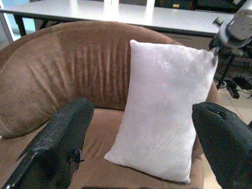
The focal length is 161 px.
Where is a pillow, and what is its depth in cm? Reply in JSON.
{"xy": [165, 110], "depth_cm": 48.2}
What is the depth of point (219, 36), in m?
0.466
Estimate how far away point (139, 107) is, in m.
0.508
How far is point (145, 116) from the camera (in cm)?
49.9
